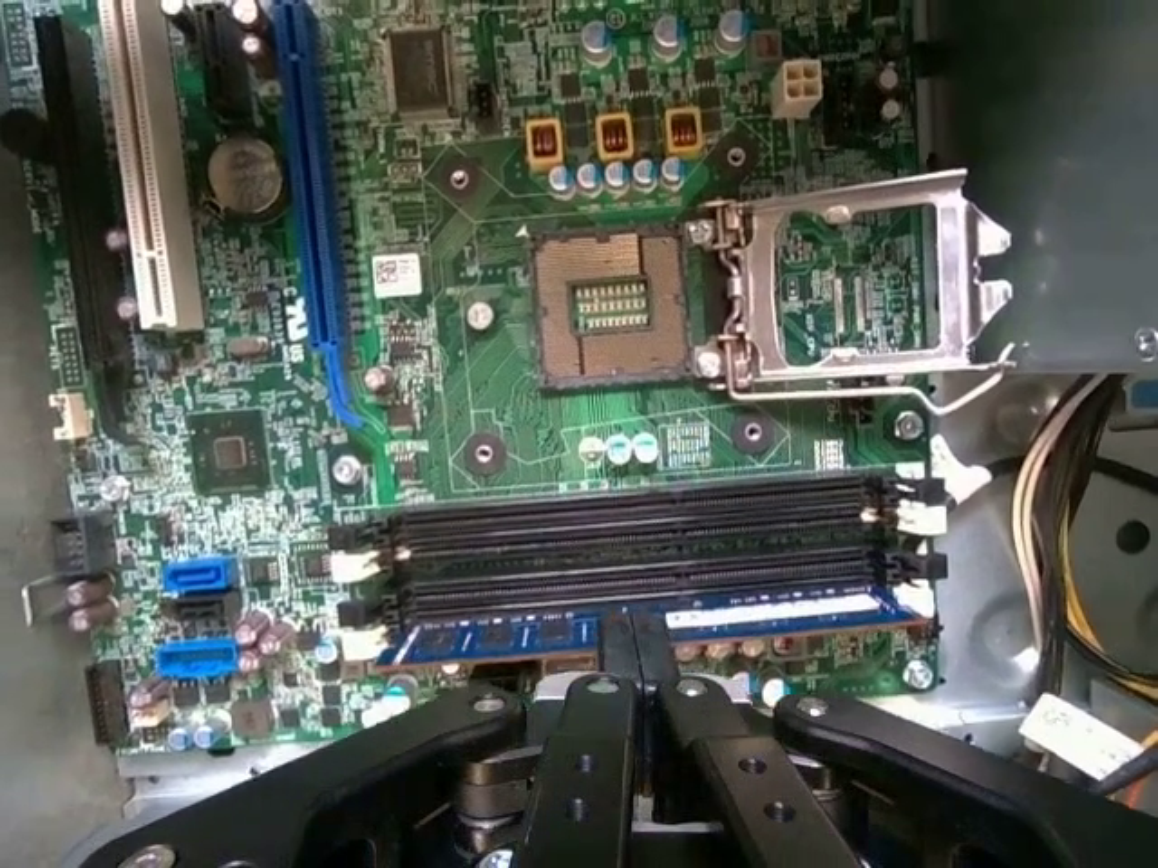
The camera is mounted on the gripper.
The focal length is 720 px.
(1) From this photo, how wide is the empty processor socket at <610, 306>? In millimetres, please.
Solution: It's about 40mm across.
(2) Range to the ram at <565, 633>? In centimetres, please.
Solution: Approximately 18.4cm.
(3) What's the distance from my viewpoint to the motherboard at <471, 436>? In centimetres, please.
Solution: About 20.0cm.
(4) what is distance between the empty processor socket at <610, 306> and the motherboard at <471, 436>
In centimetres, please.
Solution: Estimated: 5.3cm.
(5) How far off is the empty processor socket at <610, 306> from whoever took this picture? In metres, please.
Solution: That's 0.196m.
